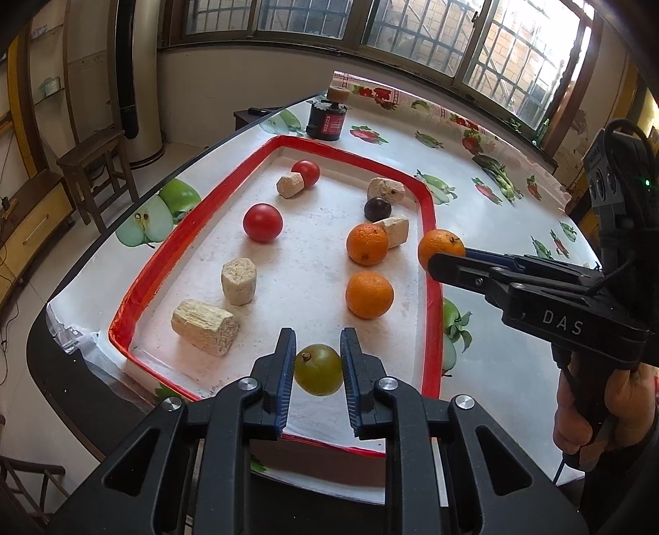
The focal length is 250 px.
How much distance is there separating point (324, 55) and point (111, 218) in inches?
59.94

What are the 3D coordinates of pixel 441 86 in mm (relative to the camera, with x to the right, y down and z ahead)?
(649, -957, 946)

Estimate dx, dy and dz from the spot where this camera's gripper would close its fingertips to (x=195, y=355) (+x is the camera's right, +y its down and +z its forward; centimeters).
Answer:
(-7.8, 2.1, 1.5)

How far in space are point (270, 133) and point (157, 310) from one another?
0.968 feet

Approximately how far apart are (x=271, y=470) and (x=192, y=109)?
205.1cm

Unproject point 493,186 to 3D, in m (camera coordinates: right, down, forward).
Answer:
(0.402, -0.190, 0.452)

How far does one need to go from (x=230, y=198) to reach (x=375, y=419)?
0.751ft

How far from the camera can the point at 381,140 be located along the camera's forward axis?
430mm

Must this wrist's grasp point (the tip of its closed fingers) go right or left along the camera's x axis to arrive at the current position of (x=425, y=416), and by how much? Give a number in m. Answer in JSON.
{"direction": "right", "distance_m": 0.031}

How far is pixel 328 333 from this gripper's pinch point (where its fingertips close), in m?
0.047

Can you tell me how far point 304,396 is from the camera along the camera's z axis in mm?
146

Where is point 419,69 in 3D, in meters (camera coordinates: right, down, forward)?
(0.571, -1.120, 0.998)

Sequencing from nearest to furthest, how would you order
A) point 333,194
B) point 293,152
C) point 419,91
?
1. point 333,194
2. point 293,152
3. point 419,91

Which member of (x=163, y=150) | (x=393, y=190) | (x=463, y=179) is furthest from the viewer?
(x=163, y=150)

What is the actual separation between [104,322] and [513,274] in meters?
0.262

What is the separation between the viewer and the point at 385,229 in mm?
219

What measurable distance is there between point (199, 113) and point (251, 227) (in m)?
1.853

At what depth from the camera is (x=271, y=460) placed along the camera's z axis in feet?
0.362

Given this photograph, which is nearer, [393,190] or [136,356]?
[136,356]

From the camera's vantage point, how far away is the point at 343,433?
0.134 metres

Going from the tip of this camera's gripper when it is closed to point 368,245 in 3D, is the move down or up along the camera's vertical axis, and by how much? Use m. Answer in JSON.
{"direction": "up", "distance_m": 0.055}

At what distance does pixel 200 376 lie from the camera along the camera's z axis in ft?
0.453

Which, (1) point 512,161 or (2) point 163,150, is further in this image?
(2) point 163,150

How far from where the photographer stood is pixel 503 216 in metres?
0.370

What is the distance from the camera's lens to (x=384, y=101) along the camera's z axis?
0.488 metres

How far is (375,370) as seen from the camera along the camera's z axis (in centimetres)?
8.7

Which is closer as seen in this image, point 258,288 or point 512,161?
point 258,288
